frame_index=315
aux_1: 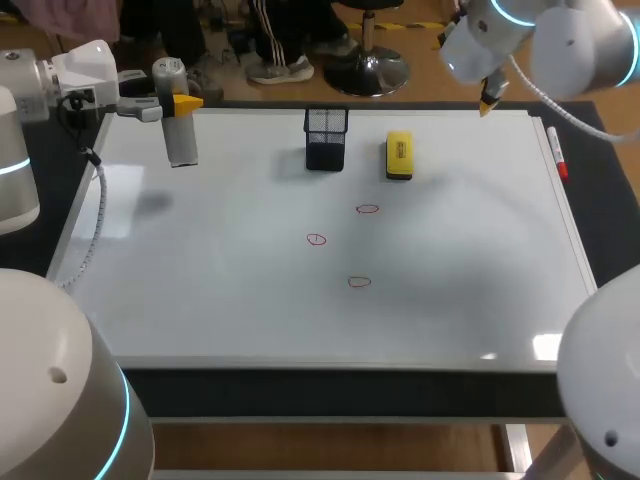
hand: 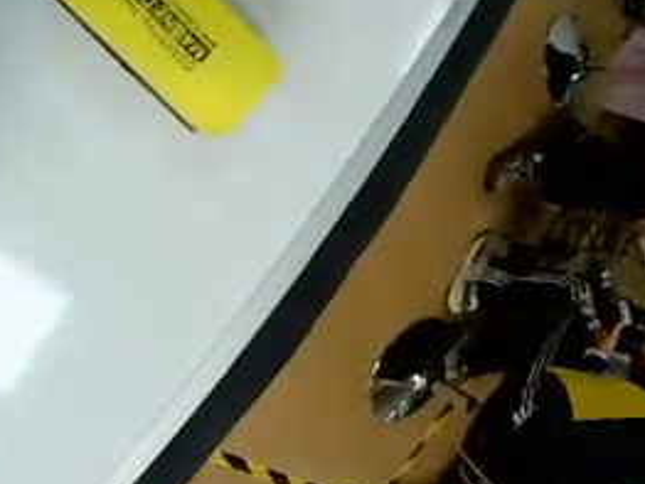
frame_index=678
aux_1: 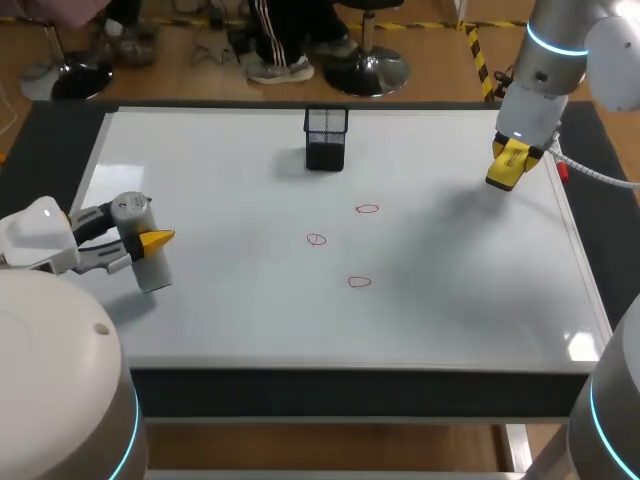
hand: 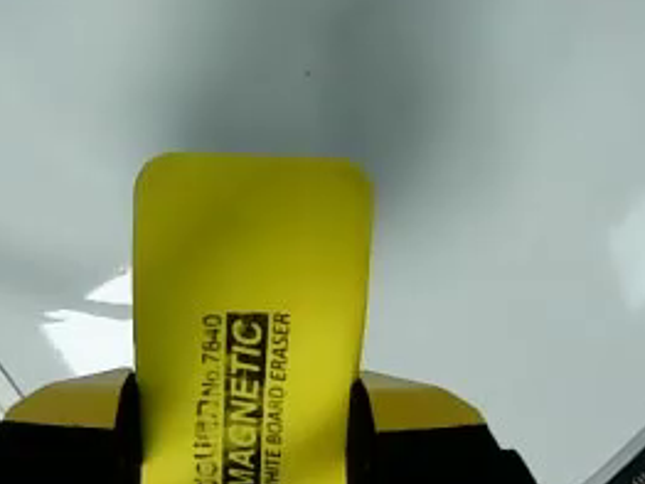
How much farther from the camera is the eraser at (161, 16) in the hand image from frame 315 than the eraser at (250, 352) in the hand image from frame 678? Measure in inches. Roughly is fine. 4 in
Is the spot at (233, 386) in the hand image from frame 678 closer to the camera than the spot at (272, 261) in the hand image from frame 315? yes
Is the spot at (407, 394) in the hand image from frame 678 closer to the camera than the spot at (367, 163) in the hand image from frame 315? yes
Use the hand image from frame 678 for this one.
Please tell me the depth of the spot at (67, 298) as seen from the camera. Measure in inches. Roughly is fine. about 7 in
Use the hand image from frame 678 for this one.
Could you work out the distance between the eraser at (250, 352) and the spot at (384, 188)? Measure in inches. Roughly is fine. about 4 in
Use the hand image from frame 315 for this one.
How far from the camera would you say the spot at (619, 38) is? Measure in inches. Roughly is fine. about 80 in
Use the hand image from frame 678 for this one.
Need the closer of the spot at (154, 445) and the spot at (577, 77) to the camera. the spot at (154, 445)
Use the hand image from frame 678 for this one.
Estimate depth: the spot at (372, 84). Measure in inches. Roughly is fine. about 7 in
